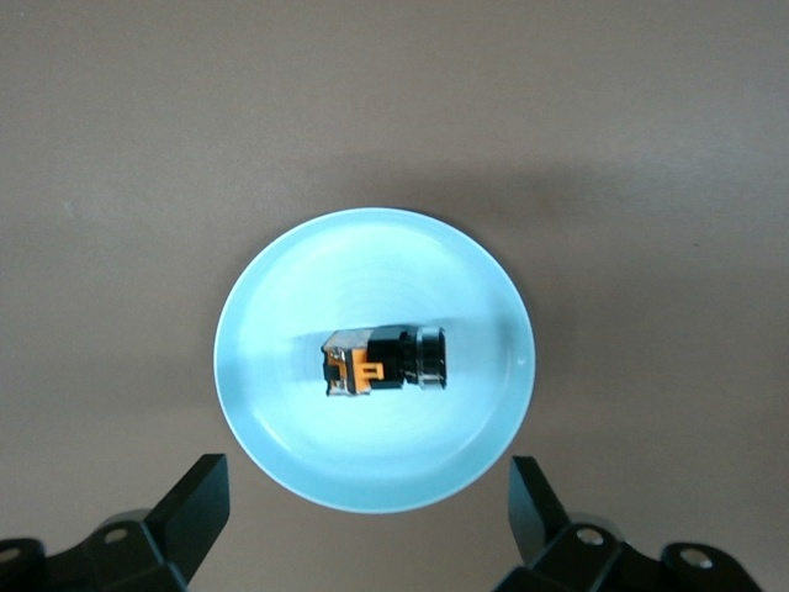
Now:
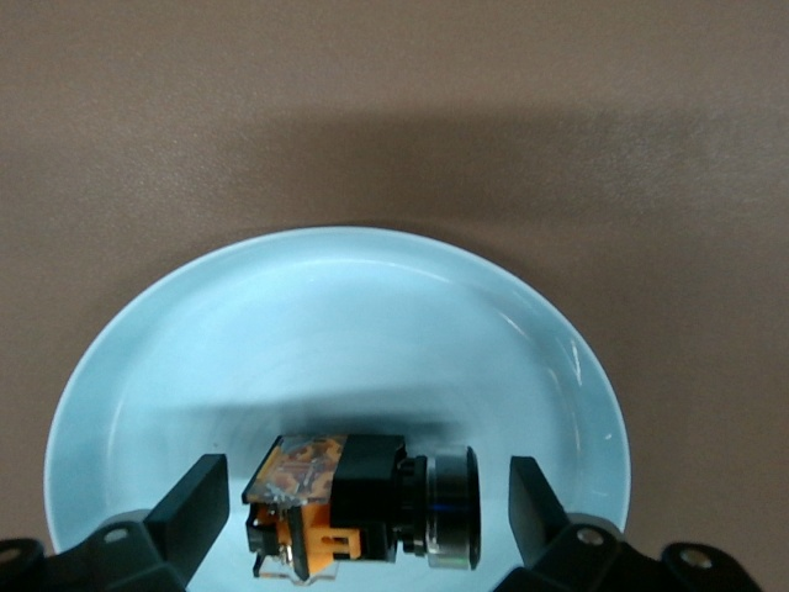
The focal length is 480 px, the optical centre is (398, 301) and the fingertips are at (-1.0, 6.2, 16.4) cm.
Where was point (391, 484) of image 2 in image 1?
[399, 342]
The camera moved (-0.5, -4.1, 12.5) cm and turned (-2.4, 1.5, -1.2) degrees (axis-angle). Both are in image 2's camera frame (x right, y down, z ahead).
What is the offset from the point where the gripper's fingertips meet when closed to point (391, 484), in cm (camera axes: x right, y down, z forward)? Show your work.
Same point in image 1: (399, 342)
Lens distortion: small
Without the rotation = (399, 342) rotated by (2.4, -1.5, 1.2) degrees = (386, 322)
Parallax in y = 322 - 484 = -162 px
Pixels from centre = 322 - 301 = 21 px
Depth = (focal length · move down - pixels from centre · move ahead) / parallax = (480 · (-4.1) - 21 · 12.5) / (-162) = (-1968 - 262.5) / (-162) = -2230.5 / (-162) = 13.8 cm
Right of the camera = (x - centre x) · depth / focal length = (391 - 398) · 13.8 / 480 = -0.2 cm
Down from the camera = (y - centre y) · depth / focal length = (484 - 301) · 13.8 / 480 = 5.3 cm
Offset = (right, down, depth) - fingertips = (-0.2, 5.3, 13.8) - (-1.0, 6.2, 16.4) = (0.8, -0.9, -2.6) cm
If I closed now, would that point be between the fingertips? maybe
